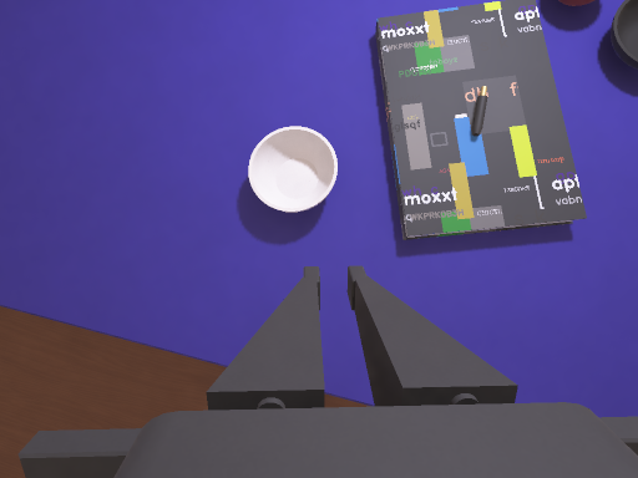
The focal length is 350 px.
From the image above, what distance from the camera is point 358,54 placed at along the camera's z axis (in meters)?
0.365

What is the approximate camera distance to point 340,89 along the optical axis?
36.0cm

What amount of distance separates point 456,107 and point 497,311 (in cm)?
18.9

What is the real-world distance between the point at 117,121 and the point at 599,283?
1.615 ft

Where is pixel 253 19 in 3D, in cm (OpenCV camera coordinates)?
(-7.1, -24.0, 38.3)

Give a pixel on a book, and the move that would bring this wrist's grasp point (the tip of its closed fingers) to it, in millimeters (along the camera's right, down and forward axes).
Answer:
[441,113], offset (107, -134, 174)

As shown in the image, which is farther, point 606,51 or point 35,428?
point 35,428

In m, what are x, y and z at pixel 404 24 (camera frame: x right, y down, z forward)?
(0.084, -0.211, 0.345)

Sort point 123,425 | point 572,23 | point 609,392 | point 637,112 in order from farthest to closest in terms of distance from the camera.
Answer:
point 123,425 > point 572,23 > point 637,112 > point 609,392

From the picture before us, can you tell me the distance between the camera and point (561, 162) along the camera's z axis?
1.011 ft

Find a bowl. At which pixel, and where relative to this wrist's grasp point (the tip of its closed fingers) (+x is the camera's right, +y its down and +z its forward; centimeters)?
[293,168], offset (-3.1, -8.7, 19.3)

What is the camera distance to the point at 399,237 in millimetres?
328

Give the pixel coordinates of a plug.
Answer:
(480, 112)

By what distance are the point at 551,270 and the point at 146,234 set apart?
0.380 m

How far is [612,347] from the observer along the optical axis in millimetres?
297

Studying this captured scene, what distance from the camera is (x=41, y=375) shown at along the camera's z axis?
1.028 metres

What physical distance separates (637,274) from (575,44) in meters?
0.229

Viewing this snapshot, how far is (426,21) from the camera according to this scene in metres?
0.344

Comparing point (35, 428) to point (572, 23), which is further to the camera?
point (35, 428)

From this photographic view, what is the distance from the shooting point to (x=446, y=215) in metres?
0.308
